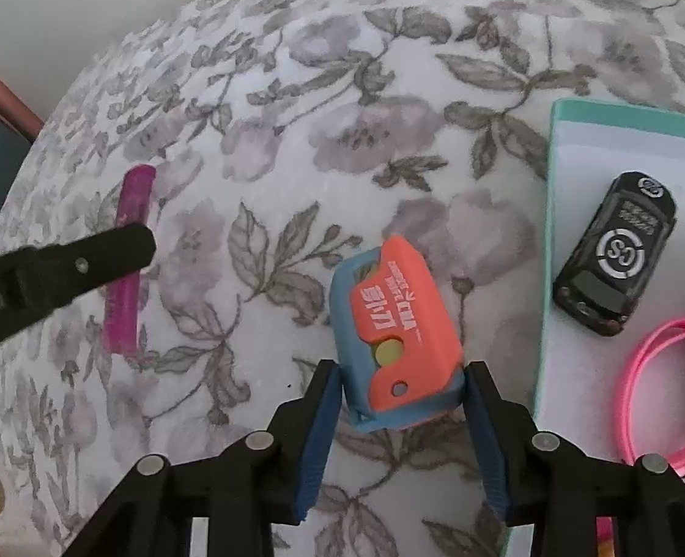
> what is distance of the point at (497, 41) to the camera
Reply in plain English.
The point at (497, 41) appears at a camera distance of 18.8 centimeters.
> Which is farther out, the point at (621, 213) or the point at (591, 19)? Reply in plain English.
Of the point at (621, 213) and the point at (591, 19), the one farther from the camera is the point at (591, 19).
> whats closer to the camera the point at (126, 17) or the point at (408, 104)
Reply in plain English.
Between the point at (126, 17) and the point at (408, 104), the one more in the foreground is the point at (408, 104).
> The point at (621, 213) from the point at (126, 17), distance? Reply in plain English.
Measured in 3D, the distance from the point at (621, 213) to the point at (126, 17) is 81.9 centimeters.
> Depth estimate for the point at (203, 298), please. Reply in plain English.
In camera coordinates, the point at (203, 298) has a depth of 20.2 centimeters.
> What depth would a depth sensor at the camera report for the point at (107, 297)? Reply in plain English.
Judging by eye, the point at (107, 297) is 13.0 centimeters from the camera.
